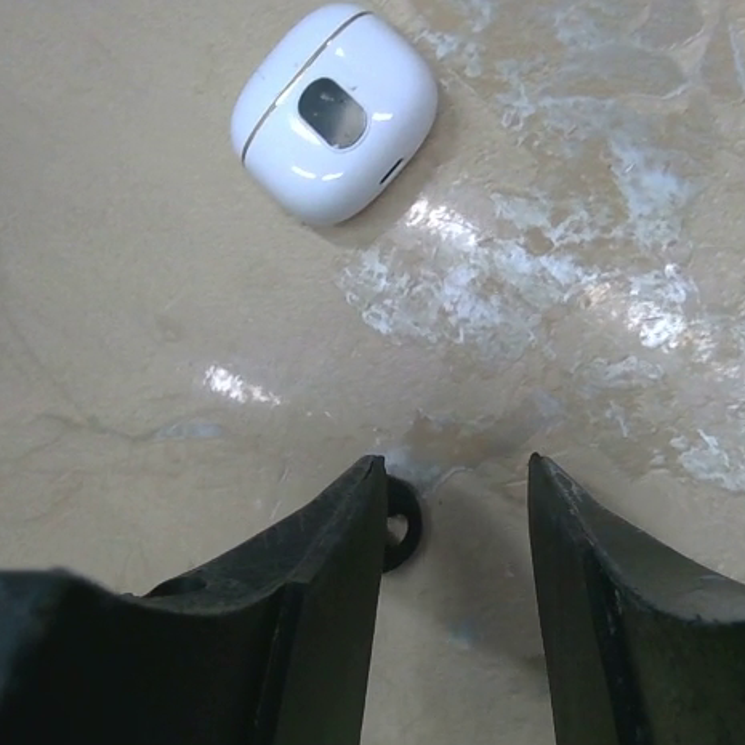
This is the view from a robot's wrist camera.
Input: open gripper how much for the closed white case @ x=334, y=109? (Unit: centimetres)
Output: approx. 5.2 cm
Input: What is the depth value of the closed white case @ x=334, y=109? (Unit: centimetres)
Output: approx. 15.6 cm
